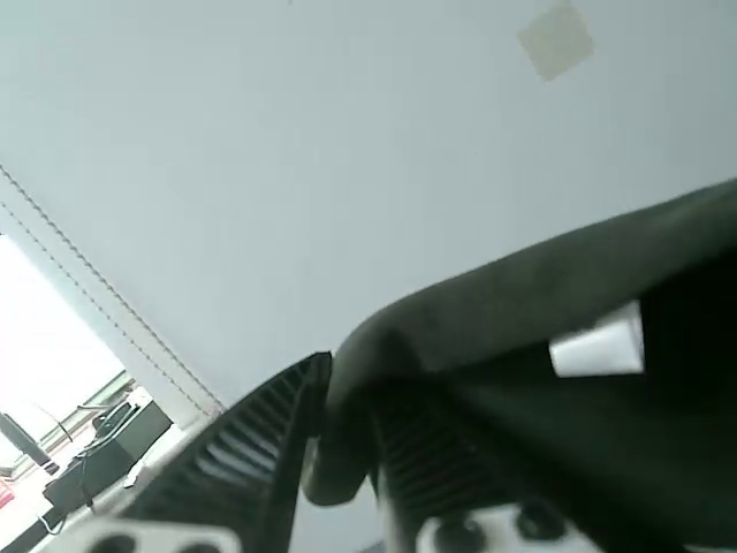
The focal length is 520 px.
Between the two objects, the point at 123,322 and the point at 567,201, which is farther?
the point at 123,322

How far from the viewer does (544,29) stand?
52.6 cm

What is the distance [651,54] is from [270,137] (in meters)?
0.401

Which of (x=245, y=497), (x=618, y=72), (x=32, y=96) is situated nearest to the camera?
(x=245, y=497)

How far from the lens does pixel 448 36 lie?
539 mm

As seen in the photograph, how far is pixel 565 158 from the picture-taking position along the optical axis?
0.554m

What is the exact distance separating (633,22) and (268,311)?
49.4 cm

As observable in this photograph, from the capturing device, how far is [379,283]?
0.598 meters

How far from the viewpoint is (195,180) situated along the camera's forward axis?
0.592m

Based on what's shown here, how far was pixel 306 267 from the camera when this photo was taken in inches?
23.59

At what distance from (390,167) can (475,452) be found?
501 mm

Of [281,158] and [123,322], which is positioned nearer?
[281,158]

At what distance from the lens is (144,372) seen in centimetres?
63.6

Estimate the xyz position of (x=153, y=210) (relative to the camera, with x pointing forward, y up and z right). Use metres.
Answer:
(0.609, 0.079, -0.249)

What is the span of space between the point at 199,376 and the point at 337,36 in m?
0.430

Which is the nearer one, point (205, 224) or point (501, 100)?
point (501, 100)

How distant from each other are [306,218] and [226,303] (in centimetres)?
14.6

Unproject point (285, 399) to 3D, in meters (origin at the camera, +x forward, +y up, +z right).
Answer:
(0.112, -0.026, -0.018)

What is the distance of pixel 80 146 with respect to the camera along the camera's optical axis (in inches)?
23.79

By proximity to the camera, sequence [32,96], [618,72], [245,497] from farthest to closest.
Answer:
[32,96]
[618,72]
[245,497]

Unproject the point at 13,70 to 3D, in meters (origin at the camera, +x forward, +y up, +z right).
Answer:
(0.589, 0.235, -0.402)

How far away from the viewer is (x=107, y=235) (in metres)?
0.625

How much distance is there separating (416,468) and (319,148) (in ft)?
1.686
